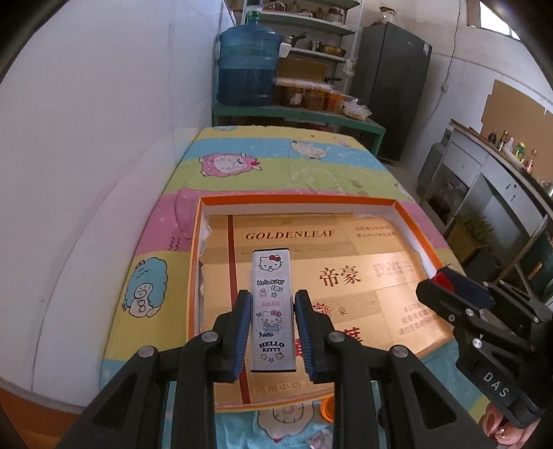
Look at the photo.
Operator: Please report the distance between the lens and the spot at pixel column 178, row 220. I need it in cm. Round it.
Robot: 26 cm.
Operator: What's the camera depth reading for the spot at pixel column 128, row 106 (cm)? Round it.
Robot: 17 cm.
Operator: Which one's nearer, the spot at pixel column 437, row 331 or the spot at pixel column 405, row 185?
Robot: The spot at pixel column 437, row 331.
